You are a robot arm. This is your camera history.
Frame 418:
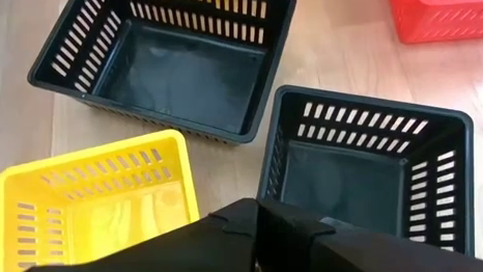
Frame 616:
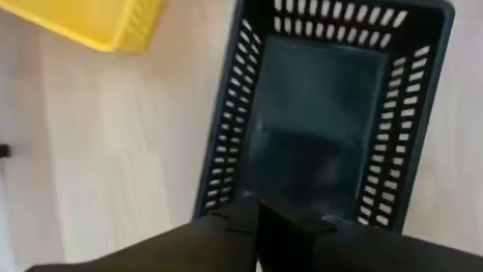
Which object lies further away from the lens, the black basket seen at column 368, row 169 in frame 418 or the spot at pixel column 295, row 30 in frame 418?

spot at pixel column 295, row 30 in frame 418

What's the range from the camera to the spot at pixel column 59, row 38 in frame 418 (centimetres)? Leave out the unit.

22.8

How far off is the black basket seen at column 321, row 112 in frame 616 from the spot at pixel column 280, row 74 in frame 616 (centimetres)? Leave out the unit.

3.9

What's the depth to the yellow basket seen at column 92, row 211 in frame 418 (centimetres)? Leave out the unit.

23.3

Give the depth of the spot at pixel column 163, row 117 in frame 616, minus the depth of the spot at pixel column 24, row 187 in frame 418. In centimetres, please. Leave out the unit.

5.5

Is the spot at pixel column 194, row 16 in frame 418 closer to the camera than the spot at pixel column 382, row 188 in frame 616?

no

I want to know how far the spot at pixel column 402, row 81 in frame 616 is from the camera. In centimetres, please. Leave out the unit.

20.7

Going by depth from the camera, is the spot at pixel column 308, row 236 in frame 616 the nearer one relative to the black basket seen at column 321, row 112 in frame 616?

yes

